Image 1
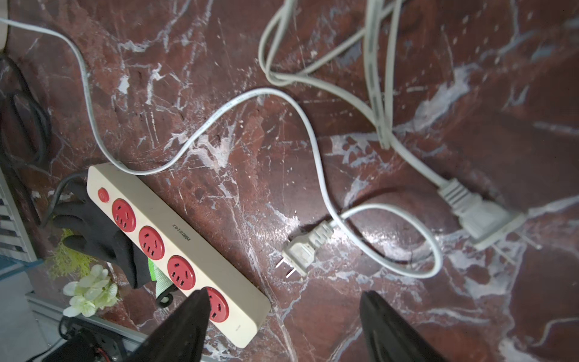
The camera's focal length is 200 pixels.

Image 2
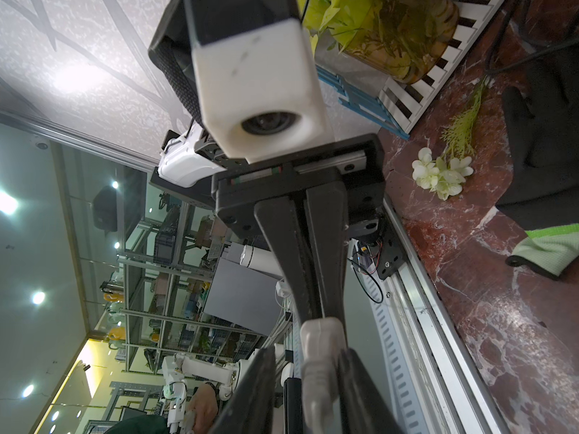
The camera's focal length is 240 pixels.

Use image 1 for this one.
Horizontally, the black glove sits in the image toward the left.
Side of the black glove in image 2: right.
